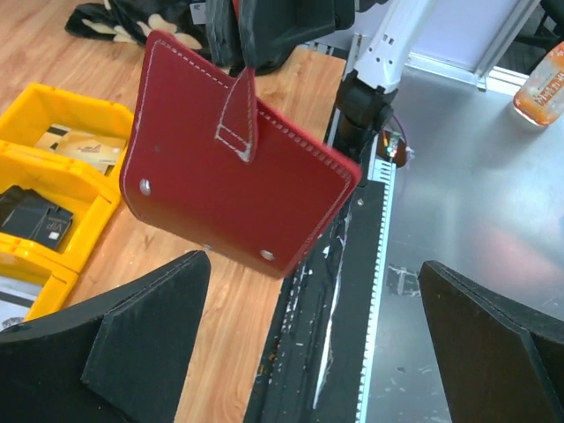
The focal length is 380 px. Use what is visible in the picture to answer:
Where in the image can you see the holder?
(229,176)

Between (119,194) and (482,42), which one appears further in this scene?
(482,42)

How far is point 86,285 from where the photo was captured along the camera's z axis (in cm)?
52.0

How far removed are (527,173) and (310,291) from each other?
1.634ft

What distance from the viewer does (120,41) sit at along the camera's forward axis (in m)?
0.755

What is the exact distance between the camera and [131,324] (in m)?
0.098

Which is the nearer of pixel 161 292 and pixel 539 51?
pixel 161 292

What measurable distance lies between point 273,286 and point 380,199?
0.235 meters

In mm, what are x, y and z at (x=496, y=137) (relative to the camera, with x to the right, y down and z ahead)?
(434, -149, 737)

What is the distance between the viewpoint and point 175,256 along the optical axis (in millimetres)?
553

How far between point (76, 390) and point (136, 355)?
2.5cm

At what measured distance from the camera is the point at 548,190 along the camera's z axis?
68.3 centimetres

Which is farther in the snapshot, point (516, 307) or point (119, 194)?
point (119, 194)

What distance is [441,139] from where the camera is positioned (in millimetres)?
719

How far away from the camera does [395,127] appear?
720 mm

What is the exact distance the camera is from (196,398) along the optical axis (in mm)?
465

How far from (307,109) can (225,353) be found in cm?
45.2

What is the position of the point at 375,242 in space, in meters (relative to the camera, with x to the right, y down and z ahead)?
(0.148, 0.049, 0.590)
